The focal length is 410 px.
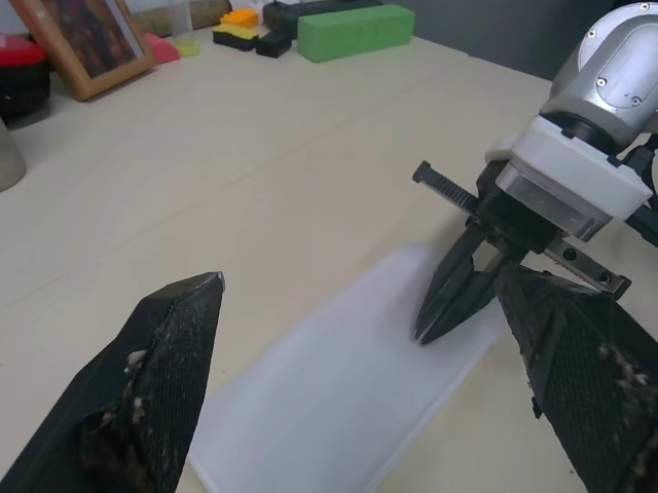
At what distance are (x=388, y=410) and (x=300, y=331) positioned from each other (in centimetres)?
7.2

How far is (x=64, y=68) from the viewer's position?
0.454 m

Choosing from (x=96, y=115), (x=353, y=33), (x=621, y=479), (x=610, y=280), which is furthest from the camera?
(x=353, y=33)

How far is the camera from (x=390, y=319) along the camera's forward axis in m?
0.271

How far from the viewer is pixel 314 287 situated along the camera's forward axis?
0.289 metres

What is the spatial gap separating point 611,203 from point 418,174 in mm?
110

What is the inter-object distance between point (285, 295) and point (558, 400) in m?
0.220

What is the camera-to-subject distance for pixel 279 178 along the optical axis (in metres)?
0.381

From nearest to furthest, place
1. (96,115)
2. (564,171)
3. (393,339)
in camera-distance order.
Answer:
(564,171) → (393,339) → (96,115)

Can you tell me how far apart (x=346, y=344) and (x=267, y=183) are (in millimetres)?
182

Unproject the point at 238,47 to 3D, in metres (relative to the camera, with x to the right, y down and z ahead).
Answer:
(-0.140, -0.313, 0.629)

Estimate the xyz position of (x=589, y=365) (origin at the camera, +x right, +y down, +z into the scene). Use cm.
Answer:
(4.4, 2.0, 6.7)

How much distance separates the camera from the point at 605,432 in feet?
0.210

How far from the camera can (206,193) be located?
36.0 cm

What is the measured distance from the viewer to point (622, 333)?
0.065 metres

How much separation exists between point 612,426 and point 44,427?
8.4cm

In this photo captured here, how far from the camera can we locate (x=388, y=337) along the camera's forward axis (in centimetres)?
26.2

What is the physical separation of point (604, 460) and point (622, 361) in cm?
1.7

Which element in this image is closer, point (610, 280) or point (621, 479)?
point (621, 479)

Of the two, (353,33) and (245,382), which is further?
(353,33)

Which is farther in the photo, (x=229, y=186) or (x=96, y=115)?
(x=96, y=115)

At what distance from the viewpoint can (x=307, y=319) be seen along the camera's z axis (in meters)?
0.269

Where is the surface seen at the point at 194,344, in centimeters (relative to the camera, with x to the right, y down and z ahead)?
(-2.7, 1.9, 8.1)
